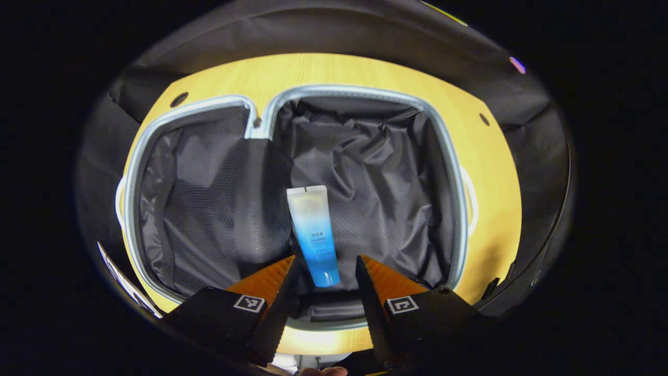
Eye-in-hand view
Measured from the camera, the spot at pixel (261, 235) is 12 cm away.
From the viewpoint of this photo, the spot at pixel (453, 98) is 28 cm away.
The spot at pixel (239, 248) is at a depth of 11 cm.
The 3D distance between the spot at pixel (349, 77) and the spot at pixel (261, 235) comes to 32 cm.
From the spot at pixel (322, 201) to the spot at pixel (453, 98) it is 45 cm.
